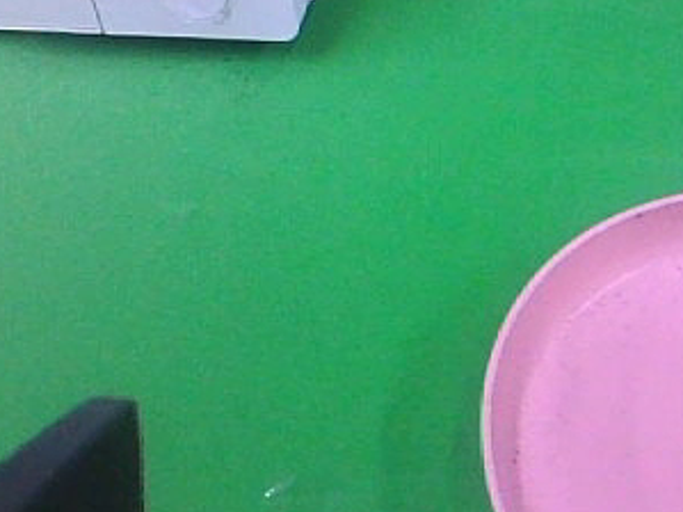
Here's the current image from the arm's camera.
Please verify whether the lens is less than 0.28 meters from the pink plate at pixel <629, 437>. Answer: no
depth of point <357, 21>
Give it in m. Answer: Seen from the camera, point <357, 21> lies at a depth of 0.55 meters.
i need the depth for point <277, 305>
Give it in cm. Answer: Point <277, 305> is at a depth of 45 centimeters.
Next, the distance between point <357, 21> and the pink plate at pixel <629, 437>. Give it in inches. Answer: The vector from point <357, 21> to the pink plate at pixel <629, 437> has a length of 10 inches.
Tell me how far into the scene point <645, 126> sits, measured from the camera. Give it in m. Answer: The distance between the lens and point <645, 126> is 0.49 meters.
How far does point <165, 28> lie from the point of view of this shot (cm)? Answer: In camera coordinates, point <165, 28> has a depth of 53 centimeters.
